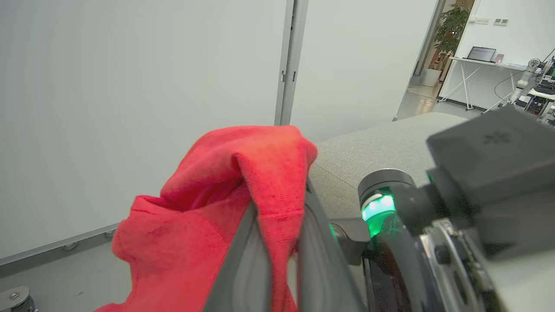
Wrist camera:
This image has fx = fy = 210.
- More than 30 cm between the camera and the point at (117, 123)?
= Yes
